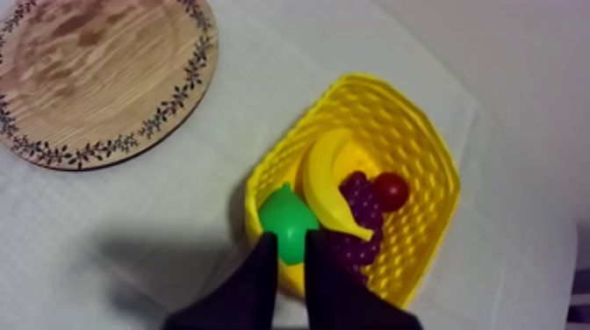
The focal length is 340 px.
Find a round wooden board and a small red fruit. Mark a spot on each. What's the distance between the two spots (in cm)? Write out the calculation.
Round wooden board: pixel (109, 60), depth ≈ 32.6 cm
Small red fruit: pixel (392, 190), depth ≈ 37.4 cm
Offset in the image plane ≈ 35.0 cm
Depth offset = 37.4 - 32.6 = 4.8 cm
Straight-line distance = √(offset in the image plane² + depth offset²) = √(35.0² + 4.8²) = 35.3 cm
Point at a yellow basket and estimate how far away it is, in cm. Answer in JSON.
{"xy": [396, 146], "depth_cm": 38.7}
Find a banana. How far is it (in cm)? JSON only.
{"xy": [327, 202], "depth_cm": 31.7}
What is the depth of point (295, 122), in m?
0.394
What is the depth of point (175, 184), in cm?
32.1
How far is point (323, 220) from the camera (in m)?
0.318
